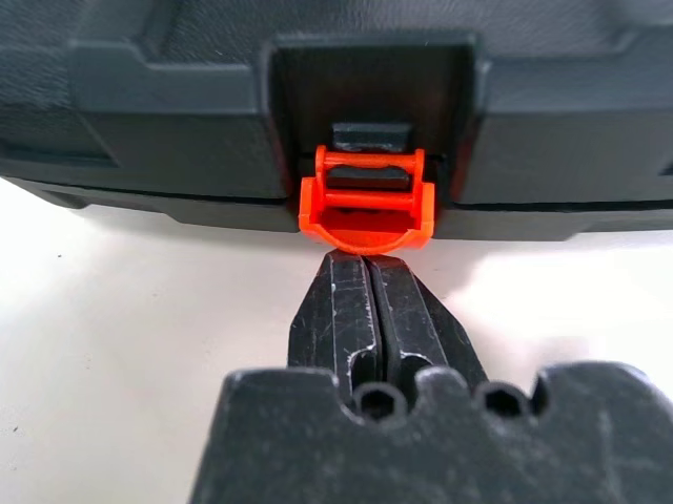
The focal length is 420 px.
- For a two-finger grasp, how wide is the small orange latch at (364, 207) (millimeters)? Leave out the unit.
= 26
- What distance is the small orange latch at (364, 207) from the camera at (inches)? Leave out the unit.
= 3
